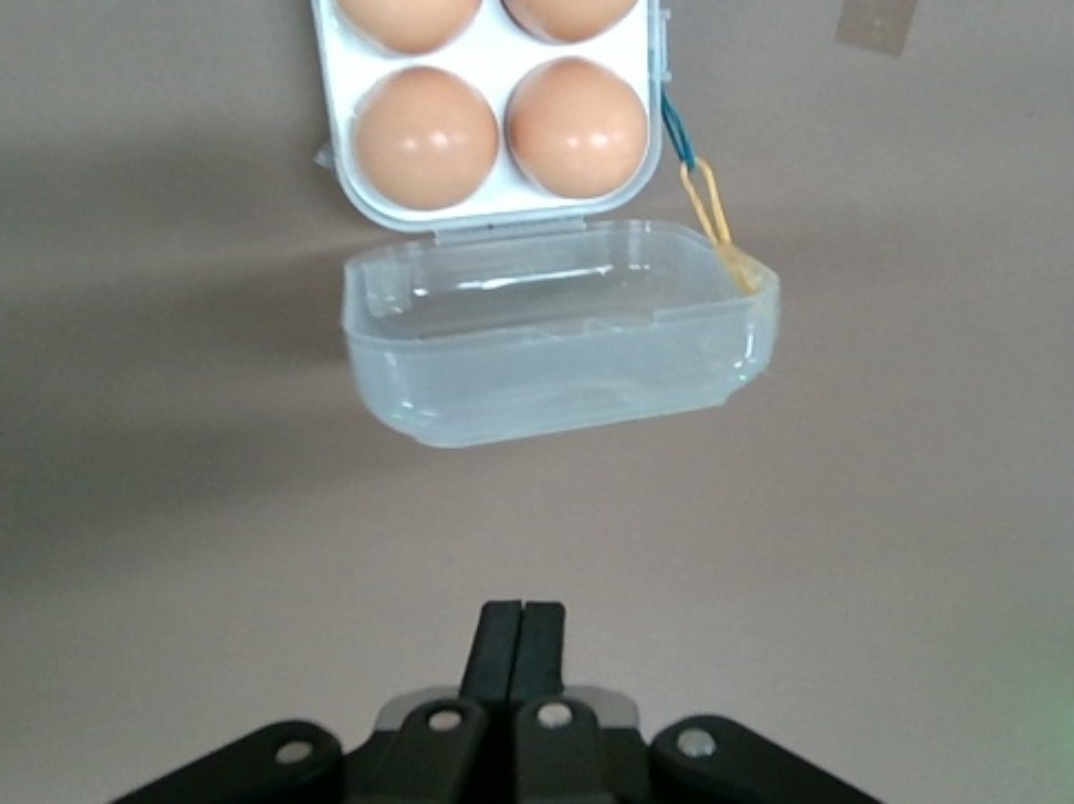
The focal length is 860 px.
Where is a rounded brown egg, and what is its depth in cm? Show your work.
Pixel: (577, 124)
Edge pixels: (507, 128), (646, 128)
Span in pixels = 646 − 507 = 139 px
Physical span ≈ 4.1 cm
Depth = focal length × physical span / span in pixels = 860 × 4.1 / 139 = 25.4 cm
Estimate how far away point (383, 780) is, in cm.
10.2
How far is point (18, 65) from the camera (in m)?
0.251
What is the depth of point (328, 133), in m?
0.280
